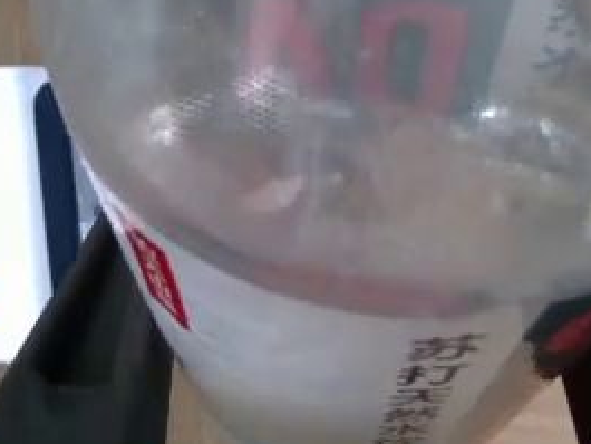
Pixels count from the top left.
Do you think the spot at (x=25, y=59) or the scanner at (x=1, y=244) is closer to the camera? The scanner at (x=1, y=244)
What depth would a depth sensor at the camera report for the spot at (x=480, y=353)? Give it in inches. No need to be exact. 3 in
Give me the depth of the spot at (x=43, y=257). Give it in inches. No need to be exact. 9 in
Please tell me the depth of the spot at (x=90, y=433) as seen from the camera. Give it in inches. No need to be exact. 3 in
What's the camera depth reading for the spot at (x=255, y=431)? Give it in inches. No need to be exact. 4 in
